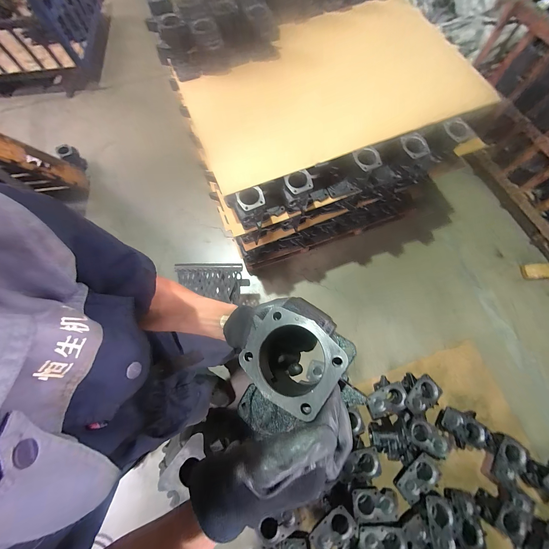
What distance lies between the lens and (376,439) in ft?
3.464

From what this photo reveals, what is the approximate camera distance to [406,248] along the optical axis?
138.4 centimetres

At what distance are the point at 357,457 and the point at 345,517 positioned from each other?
0.704 feet

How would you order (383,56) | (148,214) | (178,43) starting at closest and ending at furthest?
1. (178,43)
2. (383,56)
3. (148,214)

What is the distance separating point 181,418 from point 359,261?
1220 mm

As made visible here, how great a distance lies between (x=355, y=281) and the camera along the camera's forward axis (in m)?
1.370

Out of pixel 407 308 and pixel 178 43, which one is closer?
pixel 178 43

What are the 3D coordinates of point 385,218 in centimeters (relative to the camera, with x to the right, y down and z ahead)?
(65.4, -32.9, 136.2)

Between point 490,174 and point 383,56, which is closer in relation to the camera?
point 383,56

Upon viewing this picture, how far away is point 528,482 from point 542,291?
0.955 metres

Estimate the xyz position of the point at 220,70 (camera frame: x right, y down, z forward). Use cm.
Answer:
(-23.5, -89.5, 101.4)

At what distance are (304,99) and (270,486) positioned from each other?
152.6 cm

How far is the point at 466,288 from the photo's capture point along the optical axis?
1.347 metres

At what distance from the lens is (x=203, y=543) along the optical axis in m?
0.193

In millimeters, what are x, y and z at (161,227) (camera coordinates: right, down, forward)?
(-743, -309, 1517)

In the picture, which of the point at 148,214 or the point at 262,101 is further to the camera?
the point at 148,214

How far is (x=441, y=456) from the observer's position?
1.011 m

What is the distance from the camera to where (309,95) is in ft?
3.968

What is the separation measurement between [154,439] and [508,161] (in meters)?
2.017

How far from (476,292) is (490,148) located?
2.802 feet

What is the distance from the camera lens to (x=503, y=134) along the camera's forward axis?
128.9 cm

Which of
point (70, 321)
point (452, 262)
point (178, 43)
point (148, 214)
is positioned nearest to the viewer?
point (70, 321)

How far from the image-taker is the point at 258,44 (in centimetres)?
94.4
